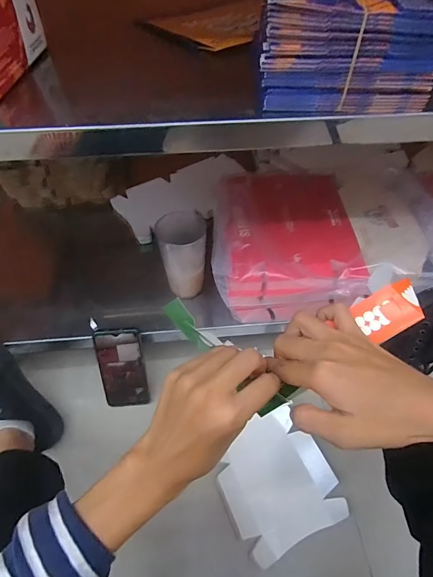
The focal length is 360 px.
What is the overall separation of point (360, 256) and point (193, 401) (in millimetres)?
488

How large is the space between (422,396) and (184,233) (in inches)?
17.16

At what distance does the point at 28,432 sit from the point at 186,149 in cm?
49.7

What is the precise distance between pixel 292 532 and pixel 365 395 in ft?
1.425

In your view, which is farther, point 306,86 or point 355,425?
point 306,86

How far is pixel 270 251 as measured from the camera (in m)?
0.627

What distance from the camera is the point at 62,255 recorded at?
0.773m

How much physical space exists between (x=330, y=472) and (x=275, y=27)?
0.604 metres

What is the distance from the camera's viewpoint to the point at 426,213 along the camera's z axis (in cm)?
64.4

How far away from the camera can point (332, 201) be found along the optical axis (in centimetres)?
67.9

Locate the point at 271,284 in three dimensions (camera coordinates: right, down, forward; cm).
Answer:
(9.0, -0.6, 58.8)

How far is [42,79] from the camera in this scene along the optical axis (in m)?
0.447

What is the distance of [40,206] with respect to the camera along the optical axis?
0.835 metres

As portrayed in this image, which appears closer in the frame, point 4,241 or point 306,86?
point 306,86

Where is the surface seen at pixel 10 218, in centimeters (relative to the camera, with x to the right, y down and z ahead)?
(-46.1, -15.7, 81.9)

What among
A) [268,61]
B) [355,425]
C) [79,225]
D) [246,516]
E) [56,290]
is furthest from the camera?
[79,225]

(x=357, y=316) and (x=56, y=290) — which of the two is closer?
(x=357, y=316)

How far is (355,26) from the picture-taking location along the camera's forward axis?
0.311 metres

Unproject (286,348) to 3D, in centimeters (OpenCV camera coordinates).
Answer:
(5.5, 4.6, 27.8)

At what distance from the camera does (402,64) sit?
1.062 feet

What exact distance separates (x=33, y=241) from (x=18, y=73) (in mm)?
450

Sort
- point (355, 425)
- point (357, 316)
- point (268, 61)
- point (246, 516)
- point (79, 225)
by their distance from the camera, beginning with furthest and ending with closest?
point (79, 225)
point (246, 516)
point (268, 61)
point (357, 316)
point (355, 425)

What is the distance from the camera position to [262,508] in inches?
22.14
